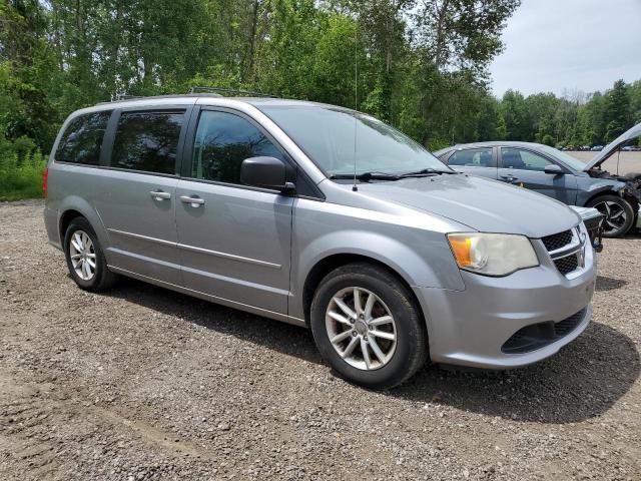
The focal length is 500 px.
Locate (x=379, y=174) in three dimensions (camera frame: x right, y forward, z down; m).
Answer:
(0.41, 3.51, -0.46)

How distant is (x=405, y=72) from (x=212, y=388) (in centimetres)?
2592

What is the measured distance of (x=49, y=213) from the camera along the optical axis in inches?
213

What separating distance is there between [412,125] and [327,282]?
26803mm

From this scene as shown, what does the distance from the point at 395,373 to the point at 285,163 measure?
1542mm

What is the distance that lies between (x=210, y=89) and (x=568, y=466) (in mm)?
4355

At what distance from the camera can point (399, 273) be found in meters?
2.91

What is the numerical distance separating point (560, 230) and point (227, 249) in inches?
88.7

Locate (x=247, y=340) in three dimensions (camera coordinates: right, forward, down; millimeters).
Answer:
(-573, 3963, 787)

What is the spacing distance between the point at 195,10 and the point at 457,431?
2183 centimetres

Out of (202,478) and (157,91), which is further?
(157,91)

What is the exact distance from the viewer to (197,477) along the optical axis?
2342mm

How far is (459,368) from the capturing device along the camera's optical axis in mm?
2885

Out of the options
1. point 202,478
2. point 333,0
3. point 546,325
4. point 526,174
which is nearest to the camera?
point 202,478

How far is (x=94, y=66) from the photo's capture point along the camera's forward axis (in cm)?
1941

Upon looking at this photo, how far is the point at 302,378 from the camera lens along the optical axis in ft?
10.9

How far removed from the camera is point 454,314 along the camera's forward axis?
2.79 metres

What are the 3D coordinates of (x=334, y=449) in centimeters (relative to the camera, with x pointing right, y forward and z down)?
(7, 257, 107)

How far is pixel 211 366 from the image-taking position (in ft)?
11.5

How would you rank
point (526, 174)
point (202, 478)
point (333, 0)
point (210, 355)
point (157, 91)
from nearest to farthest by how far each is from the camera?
point (202, 478) < point (210, 355) < point (526, 174) < point (157, 91) < point (333, 0)

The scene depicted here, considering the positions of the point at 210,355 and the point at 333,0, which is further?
the point at 333,0

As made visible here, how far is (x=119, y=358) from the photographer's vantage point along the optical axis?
144 inches
